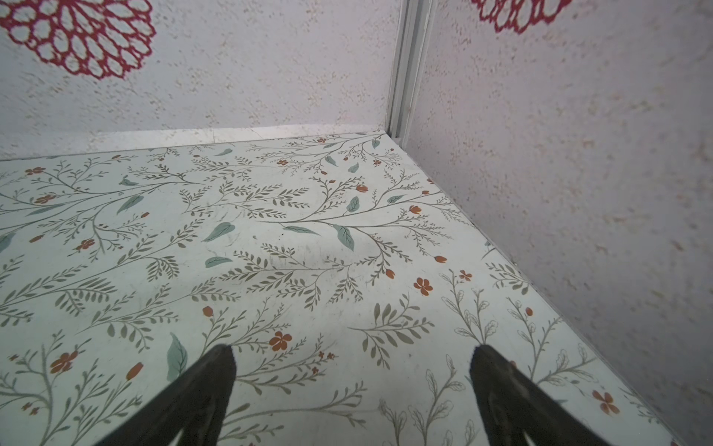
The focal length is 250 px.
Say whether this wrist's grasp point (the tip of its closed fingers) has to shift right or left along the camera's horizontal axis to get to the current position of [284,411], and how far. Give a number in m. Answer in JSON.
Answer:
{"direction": "left", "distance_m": 0.042}

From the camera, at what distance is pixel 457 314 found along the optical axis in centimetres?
20.7

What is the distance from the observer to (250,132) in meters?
0.440

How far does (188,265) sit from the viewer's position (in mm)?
225

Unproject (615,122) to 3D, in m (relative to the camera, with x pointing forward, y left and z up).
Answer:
(0.206, -0.217, 0.074)

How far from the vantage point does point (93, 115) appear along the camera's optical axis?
0.366 metres

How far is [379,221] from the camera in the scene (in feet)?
0.939

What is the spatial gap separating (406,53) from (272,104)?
0.247 m

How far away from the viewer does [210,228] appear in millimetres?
261

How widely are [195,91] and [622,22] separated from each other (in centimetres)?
50.3

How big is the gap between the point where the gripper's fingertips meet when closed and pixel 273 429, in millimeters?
96

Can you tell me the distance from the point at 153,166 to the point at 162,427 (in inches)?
14.75

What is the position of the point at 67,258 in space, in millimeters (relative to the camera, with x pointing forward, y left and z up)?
(221, 257, -34)

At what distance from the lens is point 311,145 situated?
0.412 metres

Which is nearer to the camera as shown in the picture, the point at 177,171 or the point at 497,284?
the point at 497,284

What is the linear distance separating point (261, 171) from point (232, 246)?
5.27 inches

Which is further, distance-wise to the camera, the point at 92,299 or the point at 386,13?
the point at 386,13

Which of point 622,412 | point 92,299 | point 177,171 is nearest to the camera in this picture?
point 622,412

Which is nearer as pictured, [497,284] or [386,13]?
[497,284]

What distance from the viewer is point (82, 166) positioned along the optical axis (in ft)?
1.068

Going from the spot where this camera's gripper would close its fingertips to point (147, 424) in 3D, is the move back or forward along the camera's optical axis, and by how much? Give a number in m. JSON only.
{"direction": "back", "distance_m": 0.036}

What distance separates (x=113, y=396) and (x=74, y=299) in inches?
3.73

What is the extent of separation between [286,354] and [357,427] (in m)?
0.063

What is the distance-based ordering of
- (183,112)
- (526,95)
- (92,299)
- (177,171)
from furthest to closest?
(183,112)
(177,171)
(526,95)
(92,299)

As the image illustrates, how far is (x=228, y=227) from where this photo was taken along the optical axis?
26.4 cm

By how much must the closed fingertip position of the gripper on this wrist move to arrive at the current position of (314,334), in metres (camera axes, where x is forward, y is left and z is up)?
(0.094, 0.029, -0.033)

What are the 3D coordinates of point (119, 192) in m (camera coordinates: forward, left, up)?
(0.293, 0.278, 0.028)
